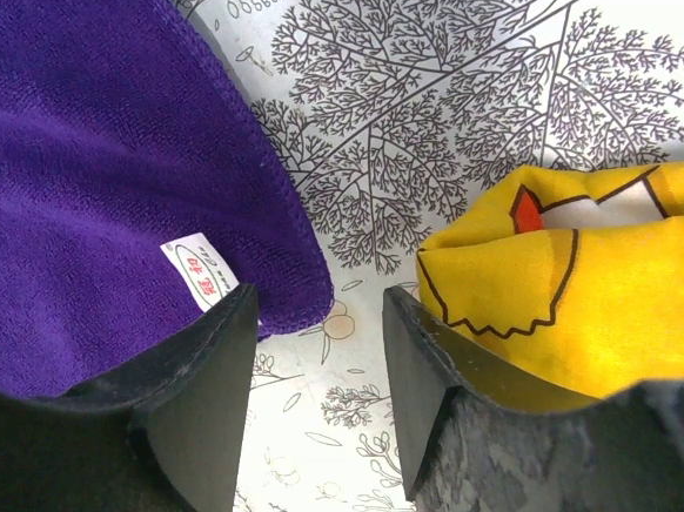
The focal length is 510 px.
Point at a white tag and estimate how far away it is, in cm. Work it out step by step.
Location: (208, 276)
Edges: (183, 278), (218, 255)
Size in the image = sqrt((218 - 183)^2 + (278 - 255)^2) = 42 px
Real size ≈ 1.4 cm
Depth = focal length * real size / size in the image = 510 * 1.4 / 42 = 17.0 cm
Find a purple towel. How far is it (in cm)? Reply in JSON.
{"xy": [41, 142], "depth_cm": 16.1}
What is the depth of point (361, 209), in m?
0.161
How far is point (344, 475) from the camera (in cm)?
19.1
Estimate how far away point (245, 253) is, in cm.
16.1
